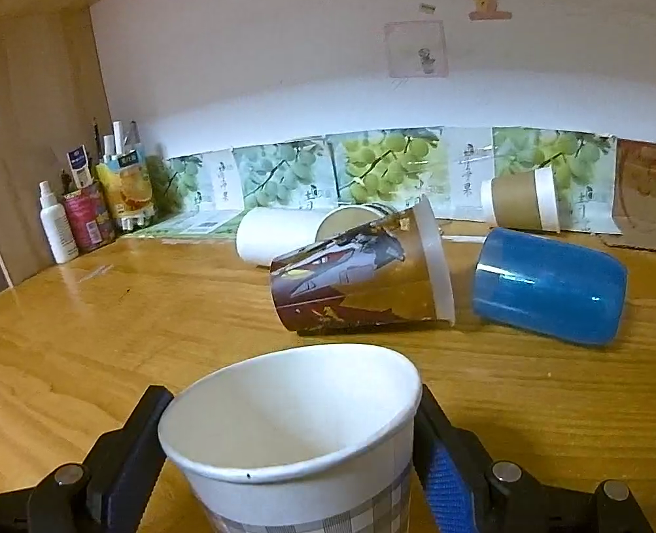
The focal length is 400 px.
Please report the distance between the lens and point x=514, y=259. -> 24 centimetres
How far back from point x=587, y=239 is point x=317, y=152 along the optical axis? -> 15 centimetres
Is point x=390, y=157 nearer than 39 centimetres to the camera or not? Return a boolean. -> False
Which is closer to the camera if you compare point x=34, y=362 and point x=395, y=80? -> Point x=34, y=362
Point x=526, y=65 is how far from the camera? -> 38 centimetres
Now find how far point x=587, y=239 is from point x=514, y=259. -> 21 centimetres
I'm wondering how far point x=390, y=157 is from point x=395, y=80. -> 10 centimetres
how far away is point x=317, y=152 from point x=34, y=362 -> 42 centimetres
